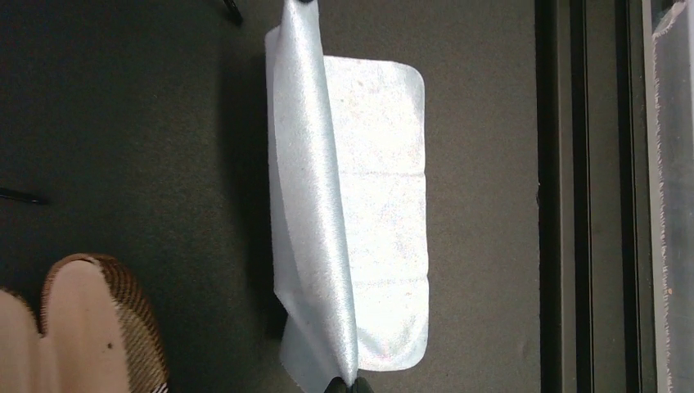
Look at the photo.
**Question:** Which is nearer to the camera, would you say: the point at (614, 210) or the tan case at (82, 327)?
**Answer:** The tan case at (82, 327).

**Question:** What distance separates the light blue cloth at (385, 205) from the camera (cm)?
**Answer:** Approx. 16 cm.

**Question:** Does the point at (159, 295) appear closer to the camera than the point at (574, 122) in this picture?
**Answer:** Yes.

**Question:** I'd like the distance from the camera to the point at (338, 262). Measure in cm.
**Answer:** Approx. 10 cm.

